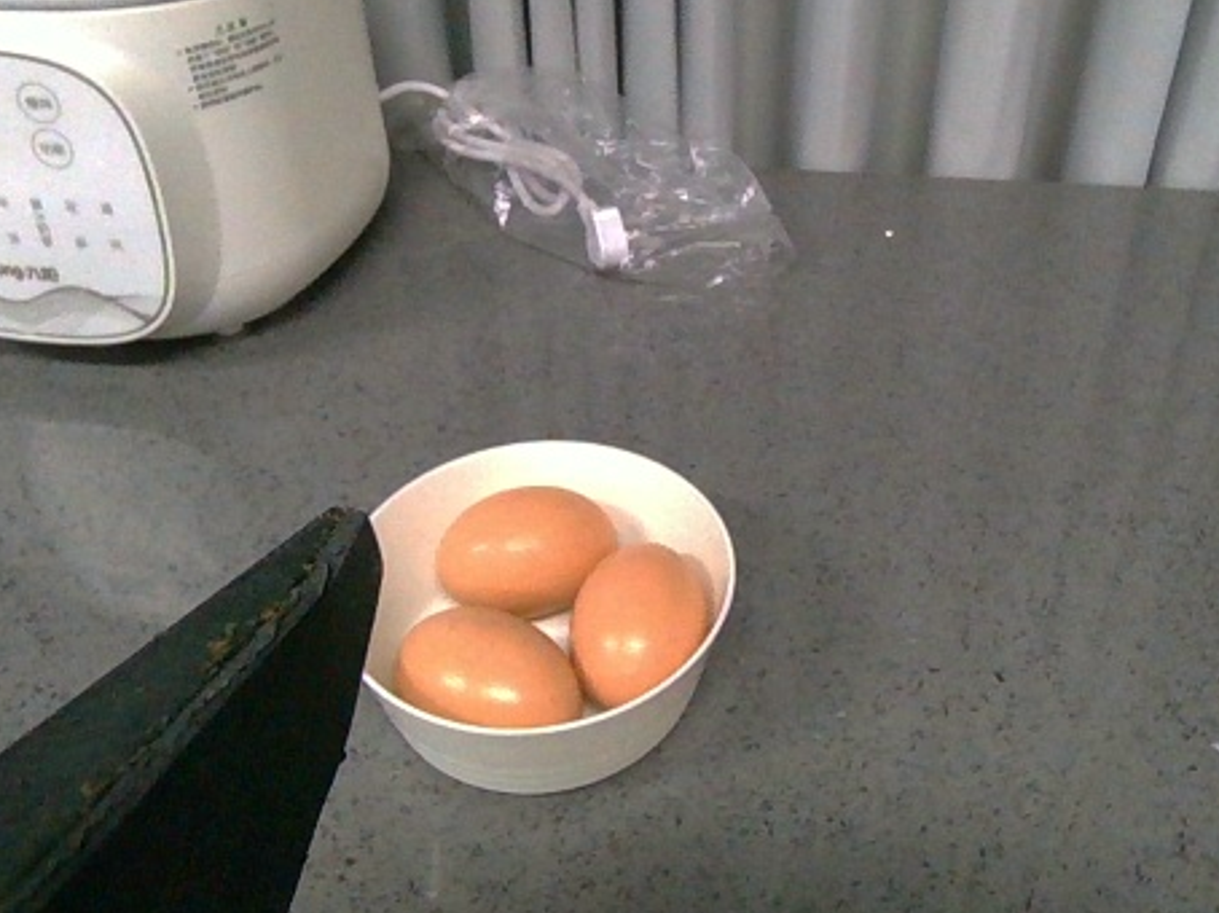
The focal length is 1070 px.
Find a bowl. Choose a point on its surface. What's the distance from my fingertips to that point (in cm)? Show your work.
Where the fingertips would meet: at (788, 543), depth ~ 10.0 cm
Bowl: at (645, 498), depth ~ 36.6 cm
Forward = object depth - fingertip depth = 36.6 - 10.0 = 26.6 cm
Right of the fingertips ~ -2.8 cm
Down from the fingertips ~ 4.4 cm
Distance = sqrt(forward**2 + right**2 + down**2) = sqrt(26.6**2 + (-2.8)**2 + 4.4**2) = 27.1 cm
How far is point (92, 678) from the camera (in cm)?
34.3
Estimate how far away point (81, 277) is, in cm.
45.3
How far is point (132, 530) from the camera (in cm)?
40.5
